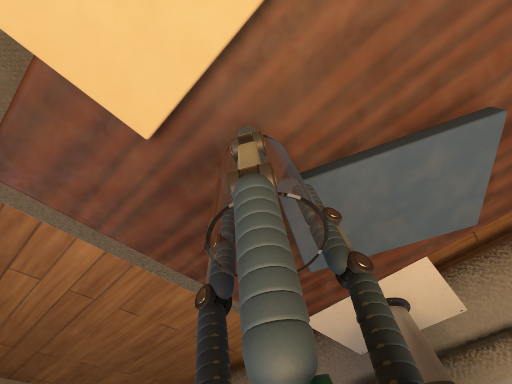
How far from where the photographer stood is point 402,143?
1.046ft

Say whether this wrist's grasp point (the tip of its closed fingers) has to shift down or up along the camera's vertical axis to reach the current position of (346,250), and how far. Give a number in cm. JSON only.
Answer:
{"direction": "down", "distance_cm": 3.6}

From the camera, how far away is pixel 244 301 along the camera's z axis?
52 mm

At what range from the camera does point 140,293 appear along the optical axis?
1.18 m

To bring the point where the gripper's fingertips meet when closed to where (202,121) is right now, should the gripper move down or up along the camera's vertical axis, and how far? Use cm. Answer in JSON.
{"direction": "up", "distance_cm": 9.3}

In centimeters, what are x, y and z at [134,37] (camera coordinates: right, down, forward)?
(-12.4, -15.8, 22.8)

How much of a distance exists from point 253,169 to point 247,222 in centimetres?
2.7

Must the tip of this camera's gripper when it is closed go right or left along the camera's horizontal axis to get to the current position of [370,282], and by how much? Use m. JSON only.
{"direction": "right", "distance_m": 0.054}

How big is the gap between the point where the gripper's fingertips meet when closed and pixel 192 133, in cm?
17.9

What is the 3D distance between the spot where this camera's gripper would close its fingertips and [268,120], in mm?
162

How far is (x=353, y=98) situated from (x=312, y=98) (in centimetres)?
5.6

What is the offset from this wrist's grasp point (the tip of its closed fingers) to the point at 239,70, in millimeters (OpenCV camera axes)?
(-24, -145, 95)

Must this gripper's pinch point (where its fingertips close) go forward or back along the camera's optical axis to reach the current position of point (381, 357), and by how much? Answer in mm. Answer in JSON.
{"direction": "back", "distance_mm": 88}

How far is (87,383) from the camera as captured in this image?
1.75 meters

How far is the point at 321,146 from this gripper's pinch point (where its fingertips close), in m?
0.19

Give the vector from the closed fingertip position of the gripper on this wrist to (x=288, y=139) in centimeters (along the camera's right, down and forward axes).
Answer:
(4.2, -7.4, 14.7)

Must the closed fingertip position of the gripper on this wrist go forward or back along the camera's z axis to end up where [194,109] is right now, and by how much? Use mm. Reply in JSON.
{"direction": "forward", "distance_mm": 115}

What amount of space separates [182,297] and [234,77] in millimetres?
1252

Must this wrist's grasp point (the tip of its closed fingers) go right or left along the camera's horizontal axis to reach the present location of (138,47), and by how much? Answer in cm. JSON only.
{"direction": "left", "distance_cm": 12.7}

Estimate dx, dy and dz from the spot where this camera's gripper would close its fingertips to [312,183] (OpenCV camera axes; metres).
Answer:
(0.080, -0.011, 0.159)
